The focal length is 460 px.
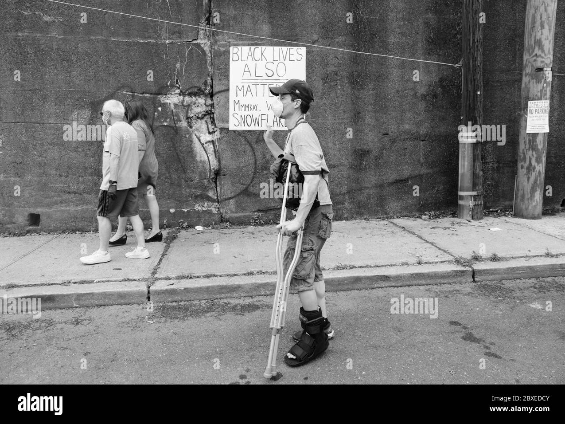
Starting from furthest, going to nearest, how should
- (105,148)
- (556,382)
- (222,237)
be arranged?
(222,237) > (105,148) > (556,382)

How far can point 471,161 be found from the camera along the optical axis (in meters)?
6.83

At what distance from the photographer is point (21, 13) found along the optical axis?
21.0 ft

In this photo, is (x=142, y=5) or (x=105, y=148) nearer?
(x=105, y=148)

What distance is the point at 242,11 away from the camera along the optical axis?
6.72m

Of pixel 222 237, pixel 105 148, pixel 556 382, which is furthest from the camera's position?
pixel 222 237

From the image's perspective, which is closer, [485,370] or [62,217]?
[485,370]

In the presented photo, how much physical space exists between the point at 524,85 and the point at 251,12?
418cm

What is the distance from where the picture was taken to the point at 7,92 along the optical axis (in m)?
6.48

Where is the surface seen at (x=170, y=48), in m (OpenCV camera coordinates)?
(-1.63, -2.38, 6.65)

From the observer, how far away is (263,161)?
22.8ft

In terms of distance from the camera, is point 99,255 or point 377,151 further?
point 377,151

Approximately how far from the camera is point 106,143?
202 inches

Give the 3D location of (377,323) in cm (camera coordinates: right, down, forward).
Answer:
(83, 97, 399)

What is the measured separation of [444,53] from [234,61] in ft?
10.7

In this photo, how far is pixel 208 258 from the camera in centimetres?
545

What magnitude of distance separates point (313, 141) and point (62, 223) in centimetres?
500

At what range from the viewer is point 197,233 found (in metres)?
6.66

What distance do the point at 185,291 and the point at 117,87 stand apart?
359cm

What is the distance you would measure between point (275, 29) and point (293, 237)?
4426 millimetres

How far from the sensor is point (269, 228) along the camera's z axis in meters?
6.86

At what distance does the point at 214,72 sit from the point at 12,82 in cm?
284
